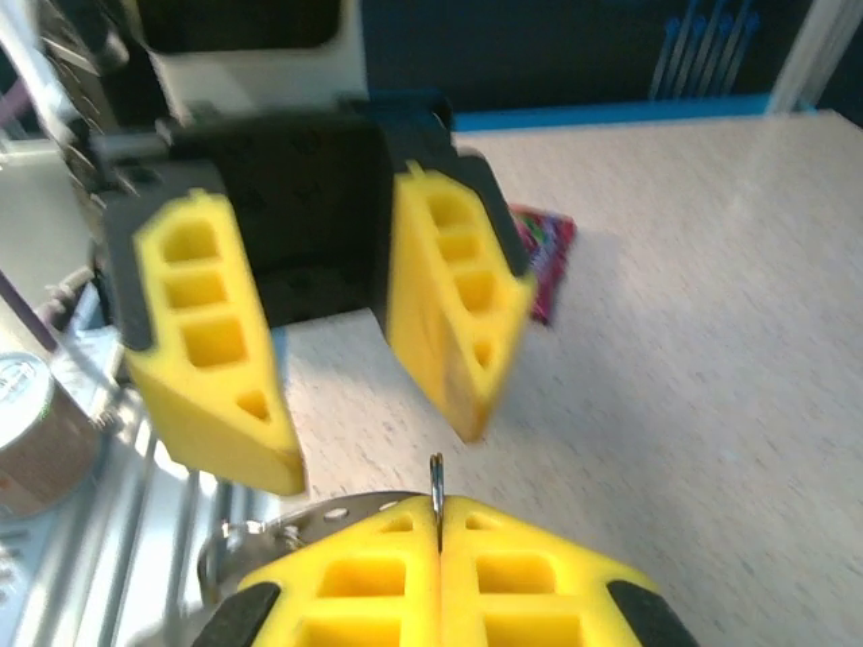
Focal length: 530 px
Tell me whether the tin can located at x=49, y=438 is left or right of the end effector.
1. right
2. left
2. left
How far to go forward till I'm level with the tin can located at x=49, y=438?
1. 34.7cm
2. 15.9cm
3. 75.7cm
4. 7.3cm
2. 15.9cm
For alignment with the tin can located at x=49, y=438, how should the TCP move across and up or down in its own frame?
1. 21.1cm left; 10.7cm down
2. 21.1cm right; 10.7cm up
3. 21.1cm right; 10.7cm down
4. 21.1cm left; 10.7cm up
1. 21.1cm left; 10.7cm down
